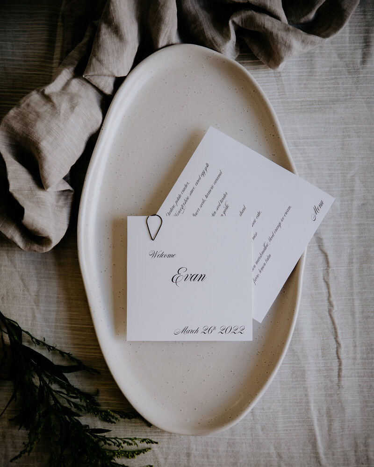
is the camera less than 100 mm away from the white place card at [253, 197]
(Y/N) N
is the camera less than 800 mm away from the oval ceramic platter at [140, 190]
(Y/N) Y
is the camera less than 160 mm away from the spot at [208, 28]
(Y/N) N
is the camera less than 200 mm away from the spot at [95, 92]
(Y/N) N
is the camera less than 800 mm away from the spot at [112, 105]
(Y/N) Y
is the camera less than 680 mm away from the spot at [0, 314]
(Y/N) Y
